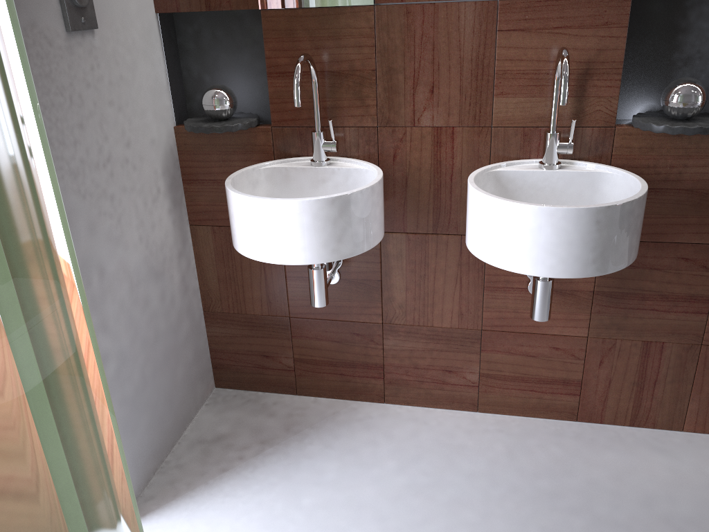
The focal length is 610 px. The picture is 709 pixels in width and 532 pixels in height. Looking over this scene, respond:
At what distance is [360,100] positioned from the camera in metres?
1.72

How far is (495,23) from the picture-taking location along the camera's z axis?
1.57 metres

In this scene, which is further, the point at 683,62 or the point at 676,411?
the point at 676,411

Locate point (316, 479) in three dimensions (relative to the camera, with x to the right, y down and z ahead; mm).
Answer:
(-111, 628, 1807)

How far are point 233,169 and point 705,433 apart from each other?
168cm

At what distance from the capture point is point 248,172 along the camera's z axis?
1717 millimetres

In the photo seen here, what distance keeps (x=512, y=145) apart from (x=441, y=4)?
41 cm

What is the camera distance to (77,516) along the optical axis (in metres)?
0.31

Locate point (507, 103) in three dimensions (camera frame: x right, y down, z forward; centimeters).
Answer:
(41, -43, 164)

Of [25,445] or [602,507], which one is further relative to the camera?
[602,507]

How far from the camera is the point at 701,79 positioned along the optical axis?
5.33 feet

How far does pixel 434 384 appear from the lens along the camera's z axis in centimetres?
205

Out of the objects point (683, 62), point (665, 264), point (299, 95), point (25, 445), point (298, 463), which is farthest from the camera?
point (298, 463)

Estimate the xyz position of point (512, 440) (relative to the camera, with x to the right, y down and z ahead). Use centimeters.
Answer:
(49, 55, 193)

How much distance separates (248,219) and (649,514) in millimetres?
1311

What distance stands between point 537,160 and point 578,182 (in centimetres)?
13

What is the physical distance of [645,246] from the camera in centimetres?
172

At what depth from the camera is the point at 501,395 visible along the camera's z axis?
2011 mm

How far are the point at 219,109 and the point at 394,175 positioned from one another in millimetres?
534

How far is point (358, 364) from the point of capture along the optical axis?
208 centimetres

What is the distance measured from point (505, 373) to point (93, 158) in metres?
1.36

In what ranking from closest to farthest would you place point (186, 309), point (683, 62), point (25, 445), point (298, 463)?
point (25, 445), point (683, 62), point (298, 463), point (186, 309)
